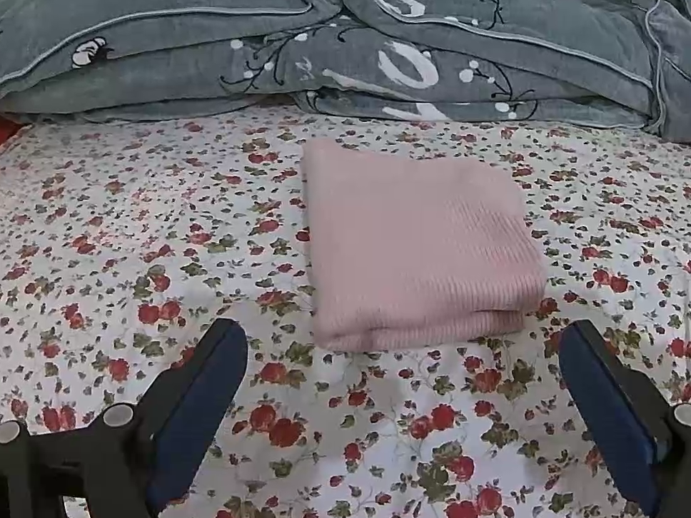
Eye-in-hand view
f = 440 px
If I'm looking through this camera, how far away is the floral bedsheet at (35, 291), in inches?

Estimated at 13.0 in.

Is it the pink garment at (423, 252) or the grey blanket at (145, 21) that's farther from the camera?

The grey blanket is more distant.

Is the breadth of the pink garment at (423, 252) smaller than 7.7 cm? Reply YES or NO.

NO

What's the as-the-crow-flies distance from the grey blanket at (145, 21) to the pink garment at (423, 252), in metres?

It comes to 0.538 m.

